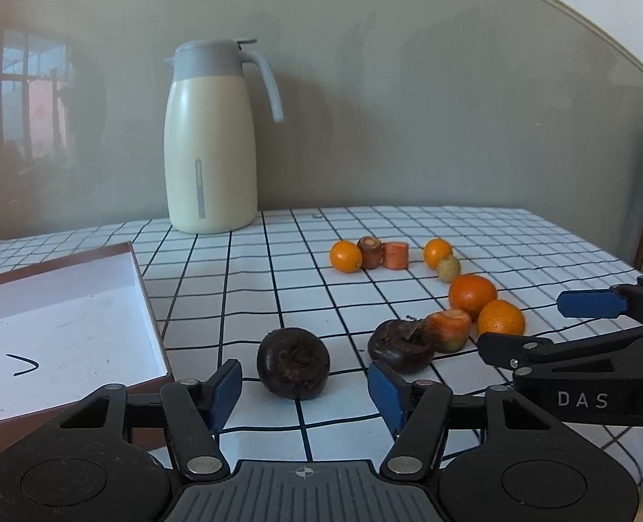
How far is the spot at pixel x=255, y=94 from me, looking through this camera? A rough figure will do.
Depth: 20 in.
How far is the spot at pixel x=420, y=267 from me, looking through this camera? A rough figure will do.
Depth: 15 in.
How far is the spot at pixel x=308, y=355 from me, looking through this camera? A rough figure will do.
Depth: 7 in.
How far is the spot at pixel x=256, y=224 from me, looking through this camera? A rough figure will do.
Depth: 19 in.
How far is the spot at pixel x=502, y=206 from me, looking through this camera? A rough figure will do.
Depth: 27 in.
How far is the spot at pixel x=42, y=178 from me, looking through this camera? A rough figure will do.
Depth: 18 in.
